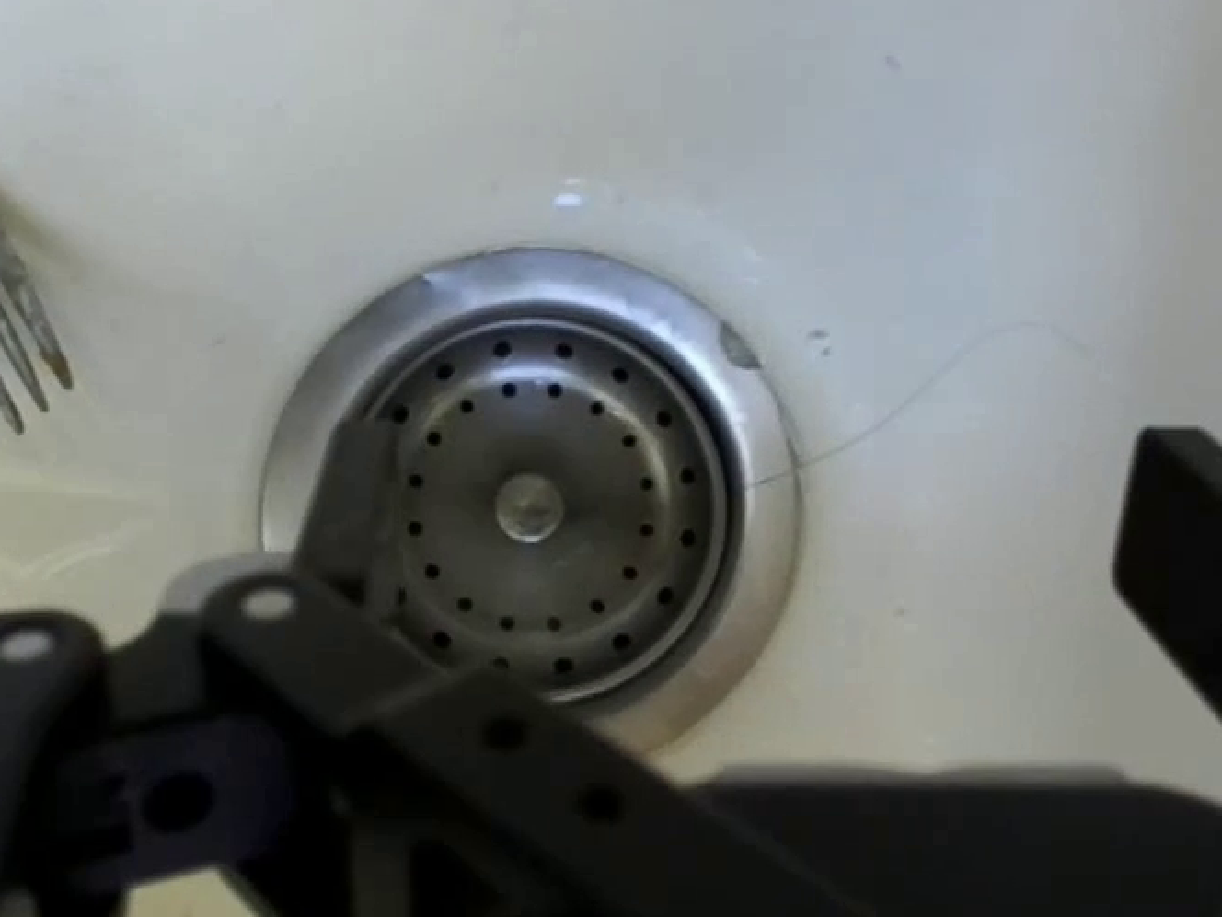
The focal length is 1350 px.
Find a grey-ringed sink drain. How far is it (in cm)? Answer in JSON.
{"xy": [586, 498], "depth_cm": 28.1}
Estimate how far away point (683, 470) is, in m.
0.280
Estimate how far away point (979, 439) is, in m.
0.279
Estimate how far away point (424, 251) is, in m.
0.269
